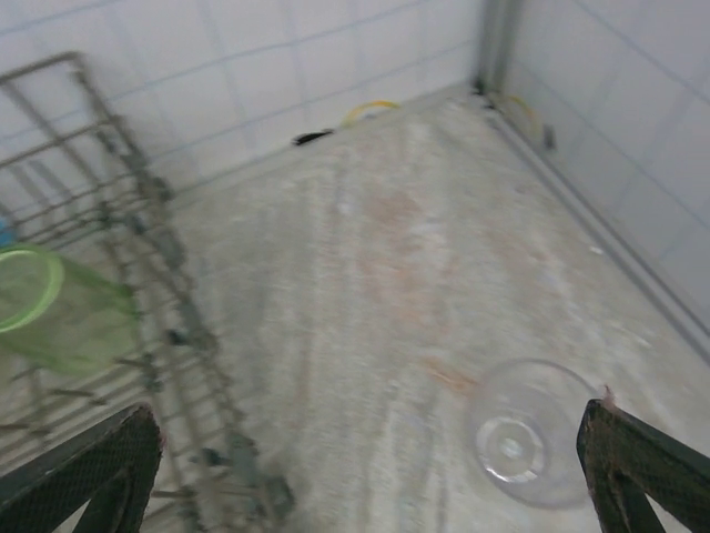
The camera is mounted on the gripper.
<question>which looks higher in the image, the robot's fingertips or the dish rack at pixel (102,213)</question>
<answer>In the image, the dish rack at pixel (102,213) appears higher than the robot's fingertips.</answer>
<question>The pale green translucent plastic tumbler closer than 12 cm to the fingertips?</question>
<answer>No</answer>
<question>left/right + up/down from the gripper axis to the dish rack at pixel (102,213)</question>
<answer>It's 26.1 cm to the left and 6.6 cm down in the gripper's frame.</answer>
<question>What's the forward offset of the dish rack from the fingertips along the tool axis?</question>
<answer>Around 33.3 cm to go.</answer>
